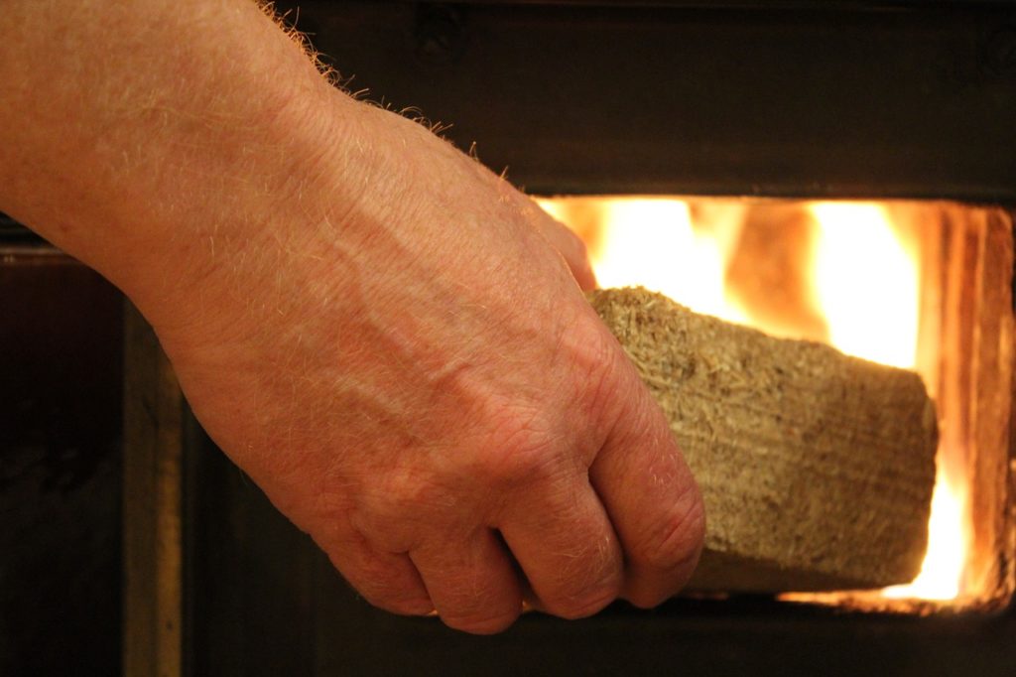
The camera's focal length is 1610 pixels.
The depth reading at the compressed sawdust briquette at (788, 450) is 408 millimetres.
